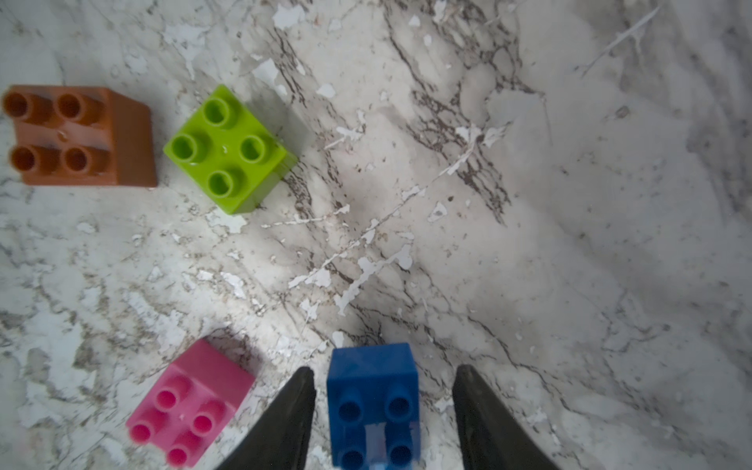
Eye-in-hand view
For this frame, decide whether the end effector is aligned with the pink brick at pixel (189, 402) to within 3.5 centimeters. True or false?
false
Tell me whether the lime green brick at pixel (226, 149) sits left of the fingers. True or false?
true
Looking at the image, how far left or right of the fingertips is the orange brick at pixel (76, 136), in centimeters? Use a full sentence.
In the left-right direction, the orange brick at pixel (76, 136) is displaced from the claw by 10.8 centimeters left.
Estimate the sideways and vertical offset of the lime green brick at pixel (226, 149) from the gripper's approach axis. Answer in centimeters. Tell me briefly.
Go 5.7 centimeters left and 7.1 centimeters up.
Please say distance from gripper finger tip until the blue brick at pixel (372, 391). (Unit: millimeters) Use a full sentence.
Right now, the blue brick at pixel (372, 391) is 7 millimeters from the gripper tips.
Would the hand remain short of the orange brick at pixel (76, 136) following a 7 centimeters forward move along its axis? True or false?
false
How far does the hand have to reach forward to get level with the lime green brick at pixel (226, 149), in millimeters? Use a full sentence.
Depth-wise, along the approach, the lime green brick at pixel (226, 149) lies in front of the fingers by 36 millimeters.
